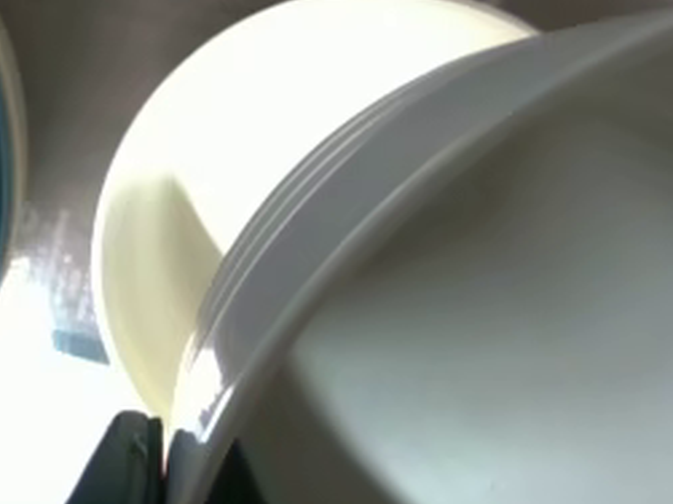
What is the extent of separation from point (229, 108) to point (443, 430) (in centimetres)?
10.0

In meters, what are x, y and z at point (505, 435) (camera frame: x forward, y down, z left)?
(0.142, 0.027, -0.024)

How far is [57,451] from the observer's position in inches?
10.19

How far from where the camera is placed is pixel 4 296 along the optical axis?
9.65 inches

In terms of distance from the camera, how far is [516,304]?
0.441 feet

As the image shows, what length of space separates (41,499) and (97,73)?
0.132 meters

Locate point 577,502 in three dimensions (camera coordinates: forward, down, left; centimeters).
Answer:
(14.7, 3.8, -3.6)

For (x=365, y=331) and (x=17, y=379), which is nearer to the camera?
(x=365, y=331)

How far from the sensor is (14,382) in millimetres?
251

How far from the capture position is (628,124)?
0.126m

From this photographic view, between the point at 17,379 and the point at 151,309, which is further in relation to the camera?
the point at 17,379

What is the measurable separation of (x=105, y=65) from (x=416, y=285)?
0.450 ft

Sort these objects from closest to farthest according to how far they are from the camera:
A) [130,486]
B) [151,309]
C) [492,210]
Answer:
1. [130,486]
2. [492,210]
3. [151,309]

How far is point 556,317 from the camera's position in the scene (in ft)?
0.448

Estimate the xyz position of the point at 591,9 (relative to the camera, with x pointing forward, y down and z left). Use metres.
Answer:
(0.246, -0.066, -0.067)

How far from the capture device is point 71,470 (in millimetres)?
261

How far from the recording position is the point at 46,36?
227 millimetres

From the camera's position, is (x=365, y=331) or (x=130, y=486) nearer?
(x=130, y=486)

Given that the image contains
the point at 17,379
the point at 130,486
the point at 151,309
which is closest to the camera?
the point at 130,486

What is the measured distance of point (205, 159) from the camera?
21.0 centimetres

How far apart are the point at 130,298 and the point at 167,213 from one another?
23mm

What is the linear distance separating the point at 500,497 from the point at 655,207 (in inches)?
1.95

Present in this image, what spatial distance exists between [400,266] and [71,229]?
5.55 inches
